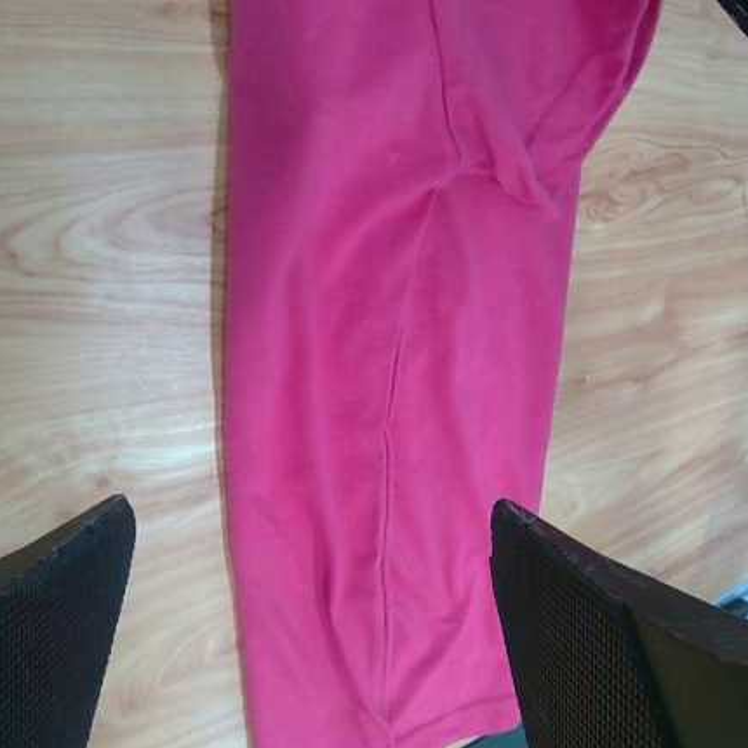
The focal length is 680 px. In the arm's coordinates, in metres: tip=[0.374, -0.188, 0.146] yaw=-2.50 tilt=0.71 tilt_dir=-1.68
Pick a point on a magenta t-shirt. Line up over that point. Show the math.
Magenta t-shirt: at (413, 140)
Going straight down, the gripper lands at: (135, 366)
Error right in the image ≈ 0.107 m
Error up in the image ≈ 0.081 m
Image right, in the arm's axes = (cos(yaw), sin(yaw)) = (cos(-2.50), sin(-2.50)) = (-0.801, -0.598)
Image up, in the arm's axes = (-sin(yaw), cos(yaw)) = (0.598, -0.801)
Move = error right * image right + error up * image up = 0.107 * (-0.801, -0.598) + 0.081 * (0.598, -0.801) = (-0.037, -0.129) m
Target = tip + move = (0.374, -0.188) + (-0.037, -0.129) = (0.337, -0.317) m
Distance to move = sqrt((-0.037)^2 + (-0.129)^2) = 0.134 m
Lined up before moving (within 0.02 m)? 0.134 >= 0.02, so no
